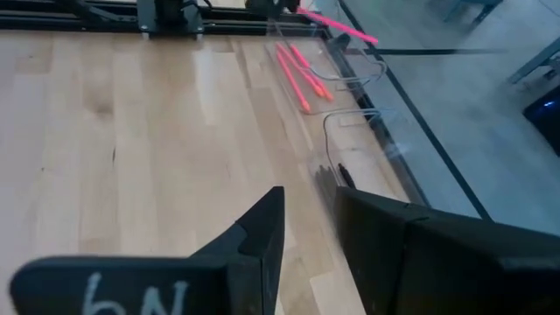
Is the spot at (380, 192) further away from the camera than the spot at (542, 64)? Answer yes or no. no
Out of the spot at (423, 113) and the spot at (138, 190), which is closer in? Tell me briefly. The spot at (138, 190) is closer.
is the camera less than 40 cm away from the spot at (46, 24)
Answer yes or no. no
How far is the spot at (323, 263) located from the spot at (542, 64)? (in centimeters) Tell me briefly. ~350.1 cm
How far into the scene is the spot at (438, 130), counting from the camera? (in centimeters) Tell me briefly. Roughly 211.4 cm.
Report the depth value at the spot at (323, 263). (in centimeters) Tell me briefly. Its depth is about 42.3 cm.
